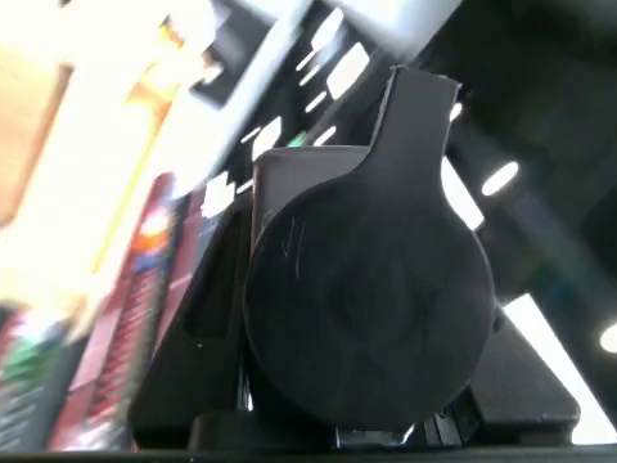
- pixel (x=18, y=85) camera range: 54.3 cm
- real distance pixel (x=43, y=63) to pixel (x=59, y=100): 5.1 cm
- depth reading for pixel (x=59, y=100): 56.2 cm
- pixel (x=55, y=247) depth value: 74.3 cm
